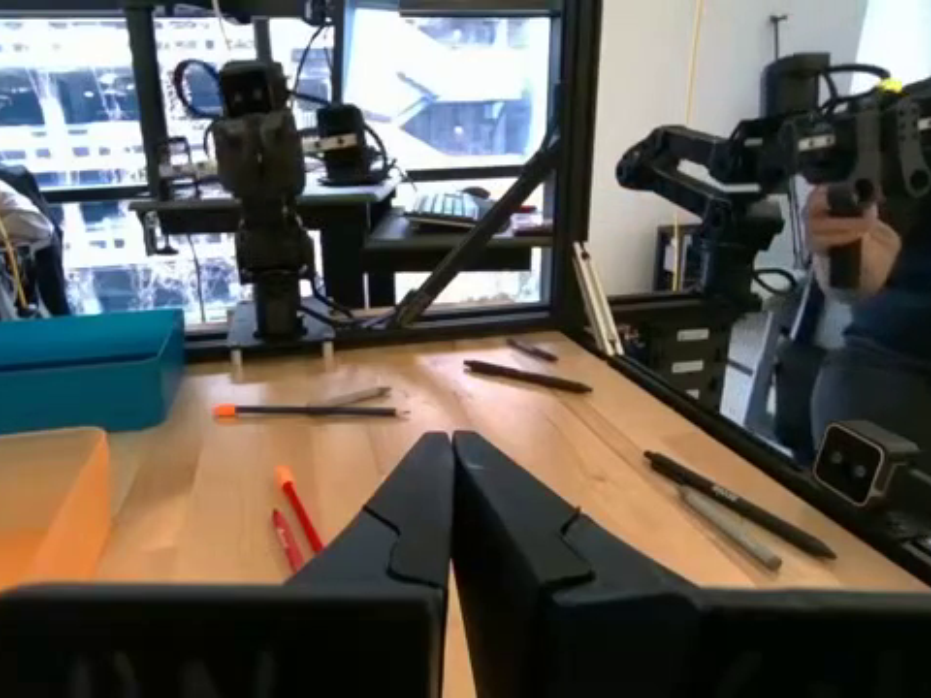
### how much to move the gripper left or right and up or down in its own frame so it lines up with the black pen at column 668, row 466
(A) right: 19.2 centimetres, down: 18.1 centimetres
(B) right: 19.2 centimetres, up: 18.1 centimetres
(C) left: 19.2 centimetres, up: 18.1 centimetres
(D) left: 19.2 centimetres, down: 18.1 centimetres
(A)

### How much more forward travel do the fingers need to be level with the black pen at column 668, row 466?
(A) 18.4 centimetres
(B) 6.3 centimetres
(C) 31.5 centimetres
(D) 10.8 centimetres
(C)

